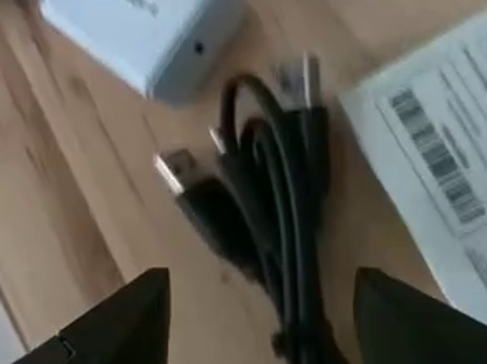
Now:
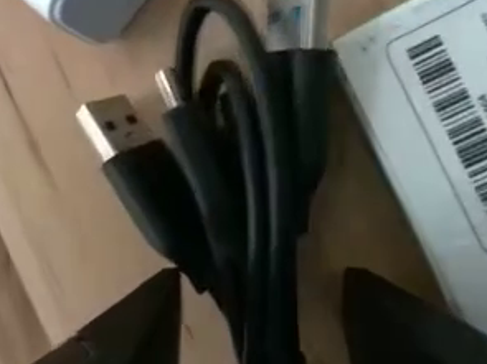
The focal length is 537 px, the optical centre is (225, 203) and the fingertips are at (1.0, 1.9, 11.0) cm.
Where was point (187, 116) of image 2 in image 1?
[232, 158]
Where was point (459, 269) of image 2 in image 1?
[439, 250]
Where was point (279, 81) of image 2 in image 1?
[292, 131]
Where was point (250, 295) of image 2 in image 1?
[285, 279]
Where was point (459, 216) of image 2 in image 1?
[434, 212]
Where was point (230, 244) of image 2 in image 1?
[269, 242]
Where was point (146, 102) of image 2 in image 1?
[204, 149]
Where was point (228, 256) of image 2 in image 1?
[268, 250]
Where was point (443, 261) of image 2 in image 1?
[426, 245]
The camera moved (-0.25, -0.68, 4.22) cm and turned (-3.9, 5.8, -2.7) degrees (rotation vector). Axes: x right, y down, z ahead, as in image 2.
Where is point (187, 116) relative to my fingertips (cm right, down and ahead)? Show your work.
Match in image 1: (232, 158)
Lens distortion: small
Corrected for the turn = (232, 158) rotated by (3.9, -5.8, 2.7) degrees = (180, 120)
Disparity in x = 180 - 187 = -7 px, too small to triangulate
Estimated depth ~ 9.6 cm
Right of the camera = (x - centre x) * depth / focal length = (187 - 225) * 9.6 / 537 = -0.7 cm
Down from the camera = (y - centre y) * depth / focal length = (116 - 203) * 9.6 / 537 = -1.6 cm
Offset = (right, down, depth) - fingertips = (-0.7, -1.6, 9.6) - (1.0, 1.9, 11.0) = (-1.7, -3.5, -1.4) cm
Between the fingers? no
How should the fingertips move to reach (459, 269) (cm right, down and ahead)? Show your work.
Match in image 1: (439, 250)
Lens distortion: small
Corrected for the turn = (439, 250) rotated by (3.9, -5.8, 2.7) degrees = (376, 221)
Disparity in x = 376 - 459 = -83 px
Pixels from centre = 376 - 225 = 151 px
Depth = (focal length * move right - pixels from centre * move ahead) / disparity = (537 * (-0.25) - 151 * 4.22) / (-83) = (-134.25 - 637.22) / (-83) = -771.47 / (-83) = 9.3 cm
Right of the camera = (x - centre x) * depth / focal length = (459 - 225) * 9.3 / 537 = 4.1 cm
Down from the camera = (y - centre y) * depth / focal length = (269 - 203) * 9.3 / 537 = 1.1 cm
Offset = (right, down, depth) - fingertips = (4.1, 1.1, 9.3) - (1.0, 1.9, 11.0) = (3.1, -0.8, -1.7) cm
Between the fingers? maybe
